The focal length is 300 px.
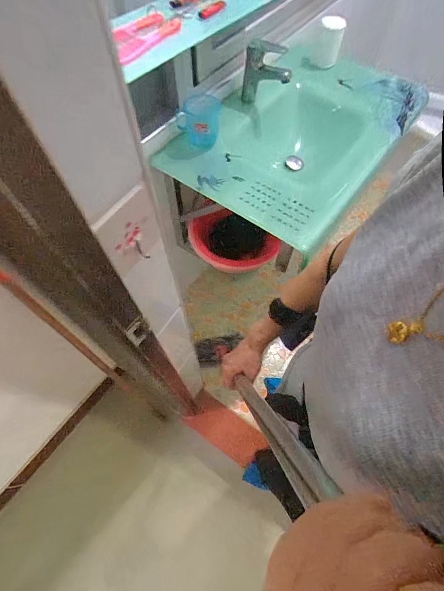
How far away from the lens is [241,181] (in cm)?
79.1

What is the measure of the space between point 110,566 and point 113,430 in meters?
0.52

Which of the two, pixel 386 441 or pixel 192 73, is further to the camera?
pixel 192 73

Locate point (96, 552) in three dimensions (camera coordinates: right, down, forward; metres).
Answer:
(-0.531, 1.088, 1.268)

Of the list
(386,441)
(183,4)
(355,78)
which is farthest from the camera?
(355,78)

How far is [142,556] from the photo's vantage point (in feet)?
4.23

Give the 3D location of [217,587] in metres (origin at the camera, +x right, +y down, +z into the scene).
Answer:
(-0.015, 1.064, 1.094)

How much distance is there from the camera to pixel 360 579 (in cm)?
9.7

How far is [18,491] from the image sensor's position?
1307mm

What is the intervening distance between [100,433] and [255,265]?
1109 millimetres

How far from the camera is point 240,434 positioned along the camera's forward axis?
48.91 inches

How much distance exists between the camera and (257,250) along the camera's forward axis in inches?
43.28

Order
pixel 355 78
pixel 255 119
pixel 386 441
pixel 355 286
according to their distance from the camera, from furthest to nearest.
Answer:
pixel 355 78, pixel 255 119, pixel 355 286, pixel 386 441

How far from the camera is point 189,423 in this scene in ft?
4.09

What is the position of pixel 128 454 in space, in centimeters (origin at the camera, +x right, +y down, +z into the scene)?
(-43.7, 74.1, 140.2)

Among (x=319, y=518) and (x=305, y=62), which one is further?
(x=305, y=62)

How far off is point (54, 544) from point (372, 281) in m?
1.69

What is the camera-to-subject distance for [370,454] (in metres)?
0.21

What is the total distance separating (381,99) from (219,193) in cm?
74.3

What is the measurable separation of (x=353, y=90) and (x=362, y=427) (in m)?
1.27

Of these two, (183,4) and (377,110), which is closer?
(183,4)

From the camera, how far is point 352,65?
1.08 meters

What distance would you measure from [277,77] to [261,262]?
583 millimetres
